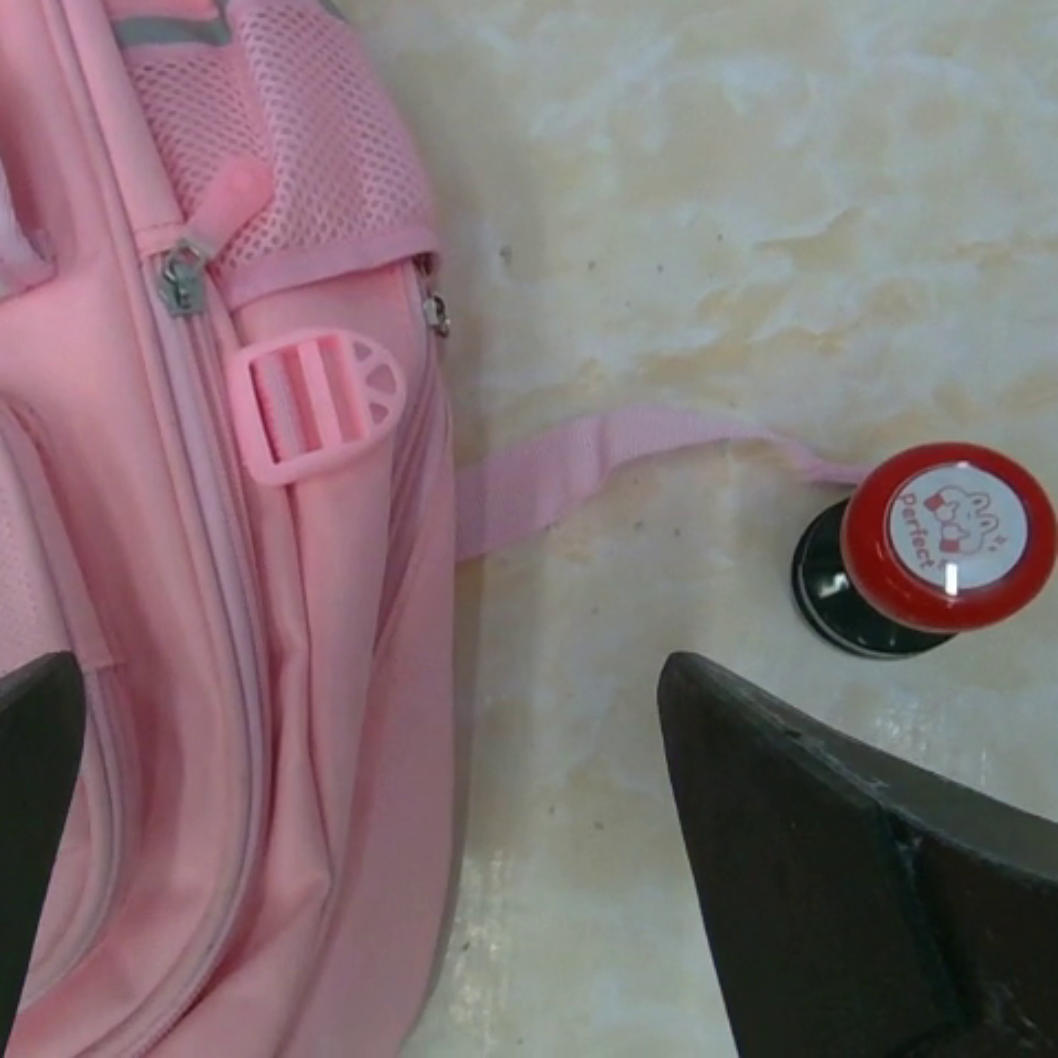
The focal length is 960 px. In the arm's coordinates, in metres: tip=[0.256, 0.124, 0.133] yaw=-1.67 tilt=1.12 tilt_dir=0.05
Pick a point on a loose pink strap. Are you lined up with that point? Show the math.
Loose pink strap: at (609, 463)
Spot straight below the gripper: (505, 708)
Error right in the picture ≈ 0.031 m
Error up in the picture ≈ 0.066 m
Picture right, in the arm's axes = (cos(yaw), sin(yaw)) = (cos(-1.67), sin(-1.67)) = (-0.099, -0.995)
Picture up, in the arm's axes = (-sin(yaw), cos(yaw)) = (0.995, -0.099)
Move = error right × picture right + error up × picture up = 0.031 × (-0.099, -0.995) + 0.066 × (0.995, -0.099) = (0.063, -0.037) m
Goal = tip + move = (0.256, 0.124) + (0.063, -0.037) = (0.319, 0.087) m
Distance to move = √(0.063² + (-0.037)²) = 0.073 m
Lined up (within 0.02 m)? 0.073 ≥ 0.02, so no
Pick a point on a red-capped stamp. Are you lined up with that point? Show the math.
Red-capped stamp: at (937, 541)
Spot straight below the gripper: (505, 708)
Error right in the picture ≈ 0.093 m
Error up in the picture ≈ 0.025 m
Picture right, in the arm's axes = (cos(yaw), sin(yaw)) = (cos(-1.67), sin(-1.67)) = (-0.099, -0.995)
Picture up, in the arm's axes = (-sin(yaw), cos(yaw)) = (0.995, -0.099)
Move = error right × picture right + error up × picture up = 0.093 × (-0.099, -0.995) + 0.025 × (0.995, -0.099) = (0.016, -0.095) m
Goal = tip + move = (0.256, 0.124) + (0.016, -0.095) = (0.272, 0.029) m
Distance to move = √(0.016² + (-0.095)²) = 0.096 m
Lined up (within 0.02 m)? 0.096 ≥ 0.02, so no
